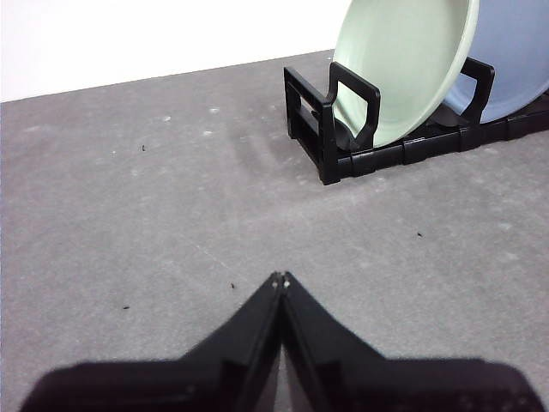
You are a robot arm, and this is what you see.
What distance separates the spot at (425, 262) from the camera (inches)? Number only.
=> 10.8
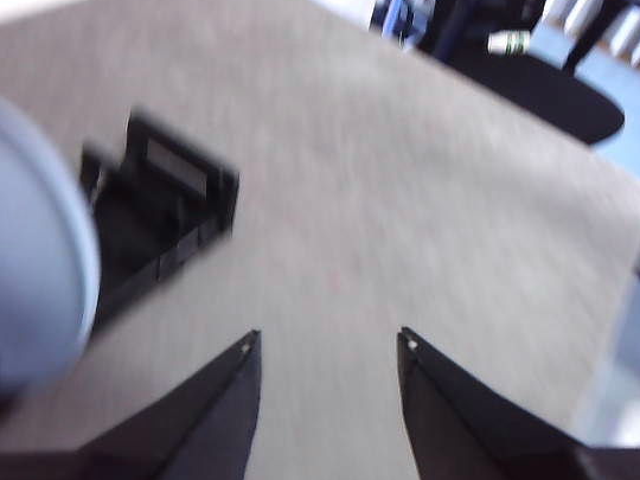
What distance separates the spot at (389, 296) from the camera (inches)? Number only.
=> 20.2
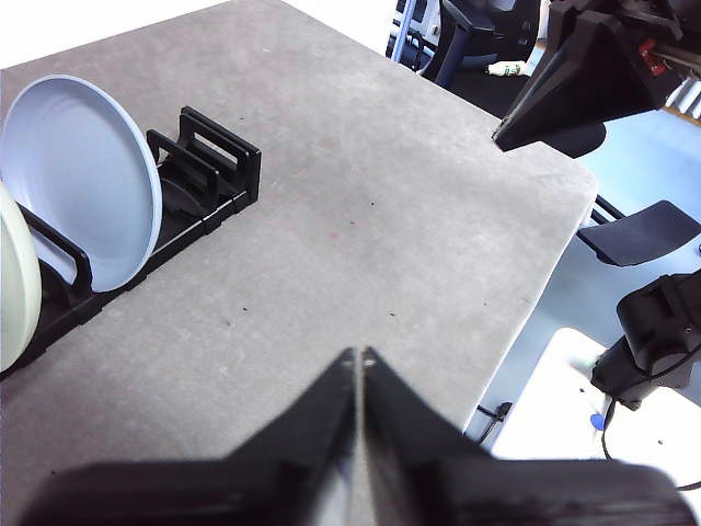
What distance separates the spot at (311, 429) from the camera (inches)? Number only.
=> 3.5
